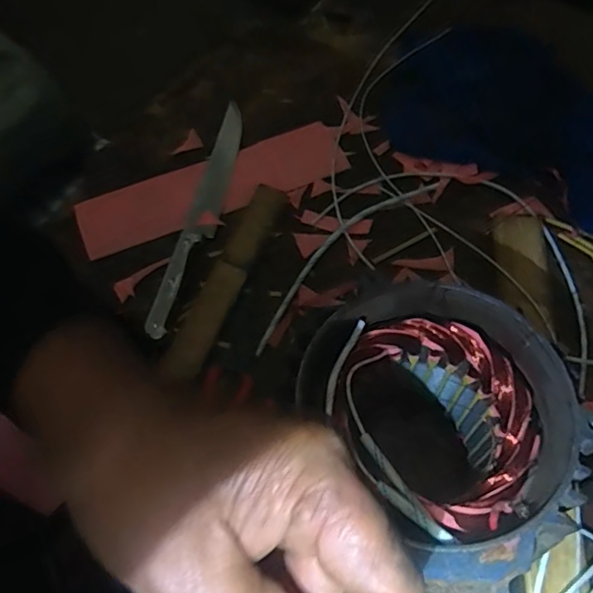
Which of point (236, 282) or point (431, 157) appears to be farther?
point (431, 157)

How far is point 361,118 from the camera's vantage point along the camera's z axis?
1.915 feet

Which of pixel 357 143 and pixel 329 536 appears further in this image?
pixel 357 143

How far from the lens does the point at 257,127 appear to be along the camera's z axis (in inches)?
23.06

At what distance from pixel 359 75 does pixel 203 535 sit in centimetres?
56.8

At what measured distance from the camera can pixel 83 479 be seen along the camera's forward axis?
16.9cm

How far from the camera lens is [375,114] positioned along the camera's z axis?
1.920ft

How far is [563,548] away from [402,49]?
1.736ft

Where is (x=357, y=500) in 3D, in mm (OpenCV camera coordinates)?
(18, 59, 159)

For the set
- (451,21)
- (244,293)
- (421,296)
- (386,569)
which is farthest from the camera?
(451,21)

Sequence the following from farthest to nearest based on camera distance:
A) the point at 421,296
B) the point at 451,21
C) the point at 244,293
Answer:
the point at 451,21 → the point at 244,293 → the point at 421,296

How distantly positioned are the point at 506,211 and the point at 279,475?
0.432 m

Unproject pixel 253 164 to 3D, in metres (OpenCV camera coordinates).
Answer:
(-0.043, -0.134, 0.556)

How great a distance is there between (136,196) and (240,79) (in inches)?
7.51

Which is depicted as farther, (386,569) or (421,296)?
(421,296)

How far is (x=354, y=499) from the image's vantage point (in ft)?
0.522

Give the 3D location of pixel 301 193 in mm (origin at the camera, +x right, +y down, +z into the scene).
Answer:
(4, -101, 539)

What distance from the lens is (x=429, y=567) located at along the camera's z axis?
0.243 meters

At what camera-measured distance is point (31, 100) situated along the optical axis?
0.714 m

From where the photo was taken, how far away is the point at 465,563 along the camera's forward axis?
242 mm

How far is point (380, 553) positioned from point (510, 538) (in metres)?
0.118

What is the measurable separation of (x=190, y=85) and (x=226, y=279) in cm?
26.6

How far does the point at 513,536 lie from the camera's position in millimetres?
244
